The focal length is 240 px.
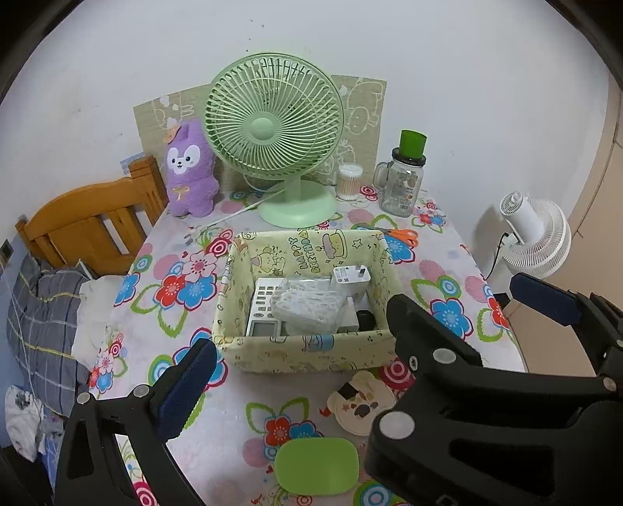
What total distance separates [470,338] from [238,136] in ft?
1.541

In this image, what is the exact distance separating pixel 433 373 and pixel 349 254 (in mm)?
286

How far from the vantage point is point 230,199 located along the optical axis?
55.3 cm

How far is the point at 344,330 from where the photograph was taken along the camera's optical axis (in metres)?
0.298

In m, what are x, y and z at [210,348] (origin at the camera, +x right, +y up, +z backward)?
(-0.049, -0.036, -0.101)

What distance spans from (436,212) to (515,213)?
0.273m

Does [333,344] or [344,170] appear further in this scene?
[344,170]

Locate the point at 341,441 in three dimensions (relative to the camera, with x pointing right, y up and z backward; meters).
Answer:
(0.031, -0.193, -0.221)

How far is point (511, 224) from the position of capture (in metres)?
0.528

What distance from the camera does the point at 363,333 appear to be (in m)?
0.215

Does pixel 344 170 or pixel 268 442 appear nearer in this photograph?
pixel 268 442

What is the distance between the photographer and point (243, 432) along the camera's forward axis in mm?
231

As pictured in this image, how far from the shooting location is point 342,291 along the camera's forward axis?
0.309m

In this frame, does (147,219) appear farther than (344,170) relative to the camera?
Yes

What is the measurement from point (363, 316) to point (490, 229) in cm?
78.4

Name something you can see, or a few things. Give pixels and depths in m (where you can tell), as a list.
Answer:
- white plug adapter (352,277): 0.307 m
- green cup (412,142): 0.387 m
- glass handled jar (401,187)

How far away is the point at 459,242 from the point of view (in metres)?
0.461

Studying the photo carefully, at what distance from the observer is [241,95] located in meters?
0.246
